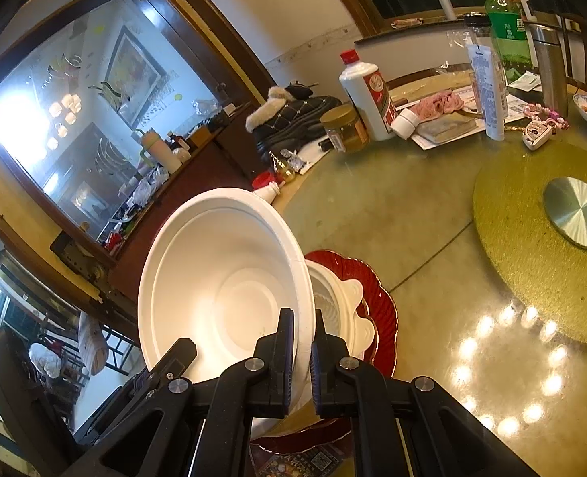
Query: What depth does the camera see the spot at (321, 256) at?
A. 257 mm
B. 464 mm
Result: A
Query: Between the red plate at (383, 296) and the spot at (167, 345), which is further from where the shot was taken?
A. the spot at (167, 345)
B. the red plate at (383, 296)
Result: B
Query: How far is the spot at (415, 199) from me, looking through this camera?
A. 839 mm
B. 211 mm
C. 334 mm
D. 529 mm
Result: C
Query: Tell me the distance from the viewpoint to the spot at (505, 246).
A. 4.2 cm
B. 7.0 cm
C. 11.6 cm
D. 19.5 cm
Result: D
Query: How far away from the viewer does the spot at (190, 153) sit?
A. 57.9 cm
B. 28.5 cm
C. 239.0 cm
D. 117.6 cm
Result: D
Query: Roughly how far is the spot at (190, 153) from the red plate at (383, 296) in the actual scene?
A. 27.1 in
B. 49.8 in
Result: B
